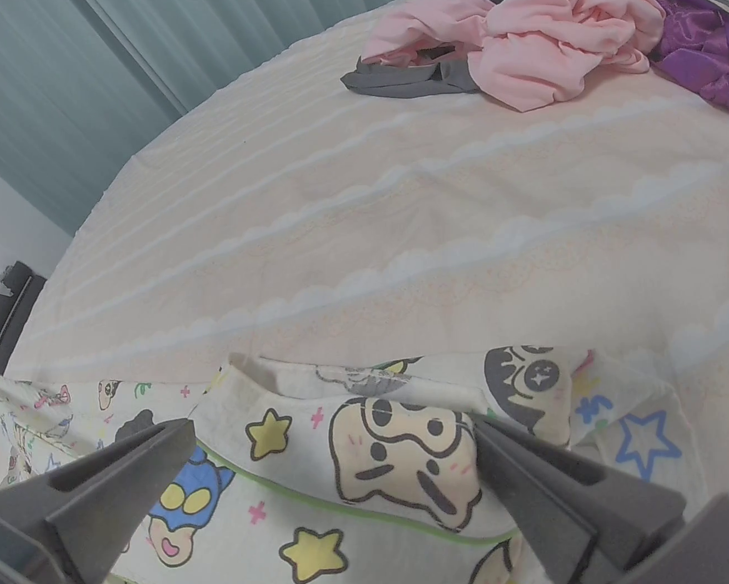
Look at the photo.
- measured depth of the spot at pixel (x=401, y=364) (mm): 116
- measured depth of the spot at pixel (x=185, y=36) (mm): 852
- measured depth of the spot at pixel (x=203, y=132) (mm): 532
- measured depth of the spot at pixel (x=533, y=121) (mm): 174
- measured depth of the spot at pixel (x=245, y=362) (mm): 149
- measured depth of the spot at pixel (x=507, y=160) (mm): 163
